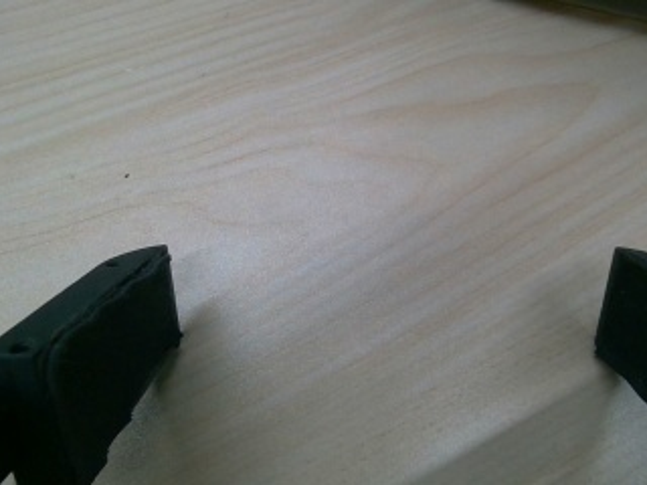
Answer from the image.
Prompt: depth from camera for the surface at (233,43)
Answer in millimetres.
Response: 139 millimetres

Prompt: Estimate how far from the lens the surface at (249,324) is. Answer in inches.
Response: 3.9 inches

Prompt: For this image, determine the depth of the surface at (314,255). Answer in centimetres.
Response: 10.5 centimetres

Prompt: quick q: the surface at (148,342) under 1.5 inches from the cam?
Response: no

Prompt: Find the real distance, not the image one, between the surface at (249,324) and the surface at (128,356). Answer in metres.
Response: 0.031 metres

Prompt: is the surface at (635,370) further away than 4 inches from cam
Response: no

